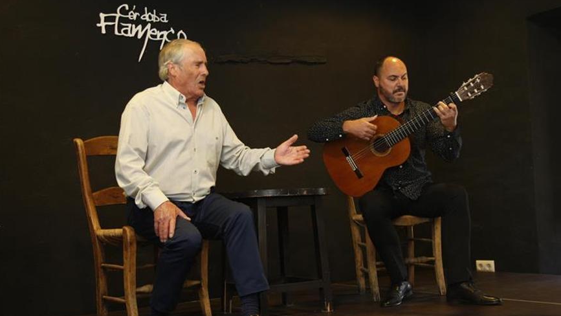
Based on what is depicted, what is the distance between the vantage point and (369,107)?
4300 millimetres

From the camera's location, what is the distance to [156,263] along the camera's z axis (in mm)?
3722

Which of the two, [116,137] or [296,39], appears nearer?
[116,137]

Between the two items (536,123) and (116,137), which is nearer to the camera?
(116,137)

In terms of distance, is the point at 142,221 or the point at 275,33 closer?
the point at 142,221

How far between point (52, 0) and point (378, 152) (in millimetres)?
1980

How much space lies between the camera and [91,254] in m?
4.19

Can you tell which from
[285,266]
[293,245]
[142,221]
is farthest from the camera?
[293,245]

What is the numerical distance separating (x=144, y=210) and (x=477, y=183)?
2.95 meters

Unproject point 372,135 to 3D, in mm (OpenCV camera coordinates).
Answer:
(494, -123, 4046)

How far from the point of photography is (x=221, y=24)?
4798 mm

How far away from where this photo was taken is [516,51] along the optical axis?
17.0 ft

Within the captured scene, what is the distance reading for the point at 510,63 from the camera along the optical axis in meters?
5.22

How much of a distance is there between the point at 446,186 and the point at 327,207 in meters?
1.37

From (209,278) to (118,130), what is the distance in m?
1.04

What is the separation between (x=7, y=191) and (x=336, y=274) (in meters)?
2.30

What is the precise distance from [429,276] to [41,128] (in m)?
2.79

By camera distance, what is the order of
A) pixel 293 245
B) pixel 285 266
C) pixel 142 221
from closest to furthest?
pixel 142 221 < pixel 285 266 < pixel 293 245

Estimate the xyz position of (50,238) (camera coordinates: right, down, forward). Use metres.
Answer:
(-1.24, 0.44, 4.08)

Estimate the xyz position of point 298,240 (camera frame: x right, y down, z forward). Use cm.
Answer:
(12, 55, 504)

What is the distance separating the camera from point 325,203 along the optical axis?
17.1ft

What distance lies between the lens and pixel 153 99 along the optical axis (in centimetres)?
345

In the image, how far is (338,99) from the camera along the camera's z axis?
5300mm
